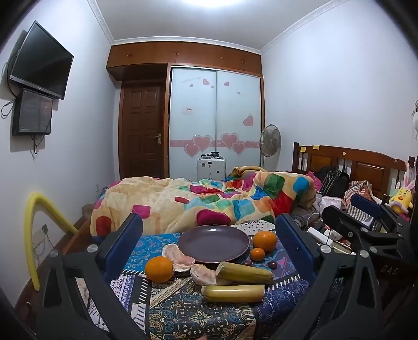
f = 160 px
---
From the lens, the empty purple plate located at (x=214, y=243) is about 0.42 m away.
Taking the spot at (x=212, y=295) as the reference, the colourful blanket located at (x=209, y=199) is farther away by 0.71 m.
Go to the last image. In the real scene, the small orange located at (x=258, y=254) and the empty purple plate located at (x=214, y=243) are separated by 0.13 m, point to point.
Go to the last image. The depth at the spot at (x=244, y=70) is 2.23 m.
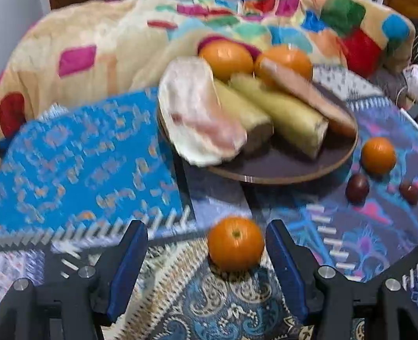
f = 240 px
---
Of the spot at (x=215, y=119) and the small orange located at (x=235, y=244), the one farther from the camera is the spot at (x=215, y=119).
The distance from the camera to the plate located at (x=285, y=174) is 0.17 m.
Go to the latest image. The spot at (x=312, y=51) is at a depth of 0.50 m.
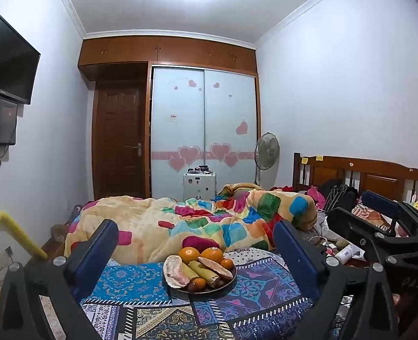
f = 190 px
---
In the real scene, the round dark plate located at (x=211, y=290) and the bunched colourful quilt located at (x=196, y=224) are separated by 0.56 m, point to point.
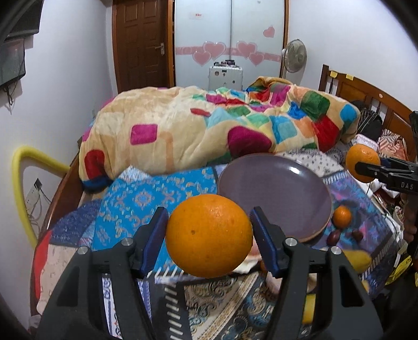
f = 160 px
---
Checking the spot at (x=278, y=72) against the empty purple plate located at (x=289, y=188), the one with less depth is the empty purple plate located at (x=289, y=188).
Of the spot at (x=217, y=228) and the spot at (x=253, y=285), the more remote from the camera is the spot at (x=253, y=285).
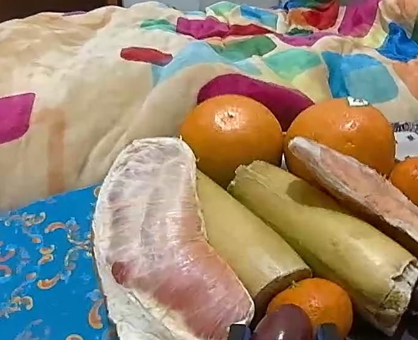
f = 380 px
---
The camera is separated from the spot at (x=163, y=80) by 0.45 m.
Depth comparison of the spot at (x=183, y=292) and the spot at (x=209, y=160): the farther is the spot at (x=209, y=160).
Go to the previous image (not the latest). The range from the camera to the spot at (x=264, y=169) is 0.30 m.
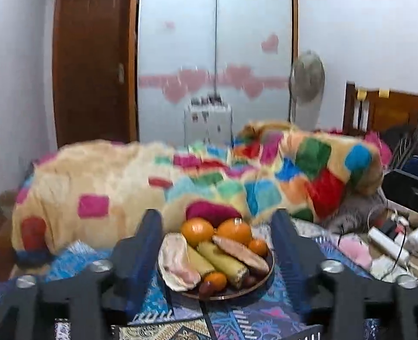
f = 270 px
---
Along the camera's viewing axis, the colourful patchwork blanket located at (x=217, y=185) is 0.86 m out.
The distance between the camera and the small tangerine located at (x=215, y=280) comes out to 0.36 m.
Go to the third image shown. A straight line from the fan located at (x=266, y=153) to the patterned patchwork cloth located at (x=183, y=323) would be 1.98 m long.
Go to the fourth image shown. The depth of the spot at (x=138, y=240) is 0.08 m.
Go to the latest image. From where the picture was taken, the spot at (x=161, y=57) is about 2.07 m away.
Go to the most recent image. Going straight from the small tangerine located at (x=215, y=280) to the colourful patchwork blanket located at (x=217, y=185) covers 0.51 m.
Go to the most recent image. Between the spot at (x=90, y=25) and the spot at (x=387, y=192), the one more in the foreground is the spot at (x=387, y=192).
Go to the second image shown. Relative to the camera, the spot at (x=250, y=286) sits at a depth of 0.13 m.
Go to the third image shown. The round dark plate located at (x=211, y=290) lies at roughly 0.38 m from the camera.
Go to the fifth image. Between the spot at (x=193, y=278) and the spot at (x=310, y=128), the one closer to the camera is the spot at (x=193, y=278).
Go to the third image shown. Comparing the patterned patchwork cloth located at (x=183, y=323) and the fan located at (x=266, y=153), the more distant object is the fan.
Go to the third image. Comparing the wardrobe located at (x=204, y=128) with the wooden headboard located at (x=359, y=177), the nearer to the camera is the wooden headboard.
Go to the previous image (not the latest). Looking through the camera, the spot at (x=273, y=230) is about 0.16 m away.
